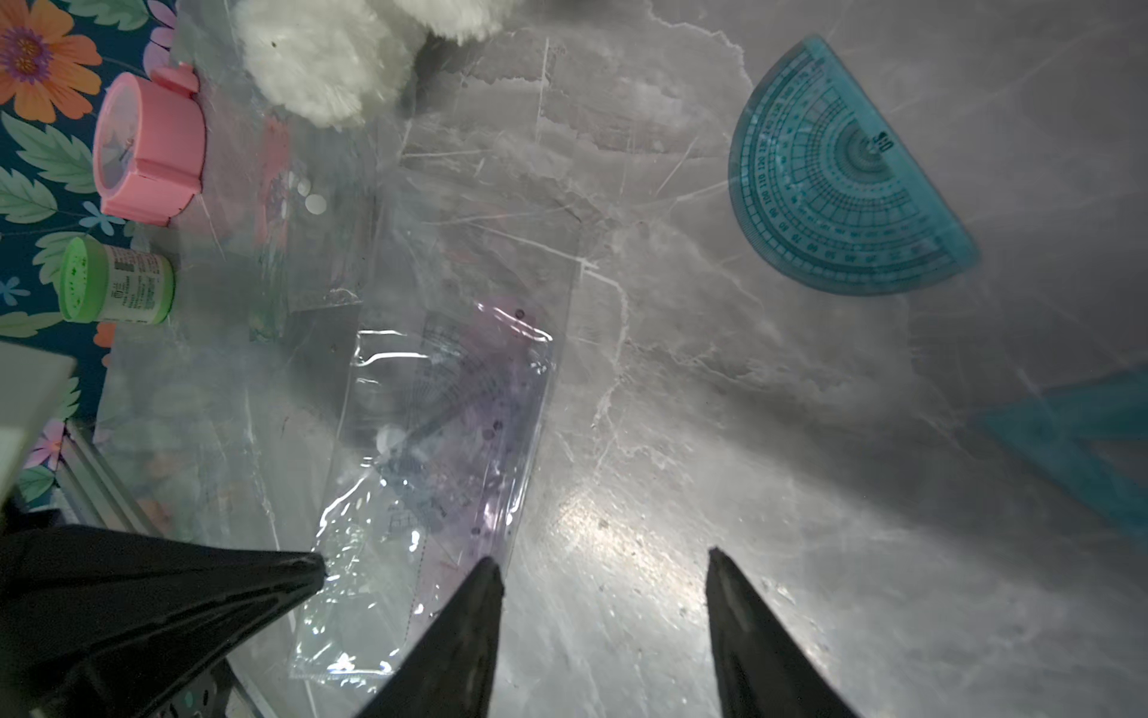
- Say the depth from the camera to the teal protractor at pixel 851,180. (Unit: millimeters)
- I'd estimate 148 mm.
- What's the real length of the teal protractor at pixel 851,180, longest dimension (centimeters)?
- I'd say 9.2 cm.
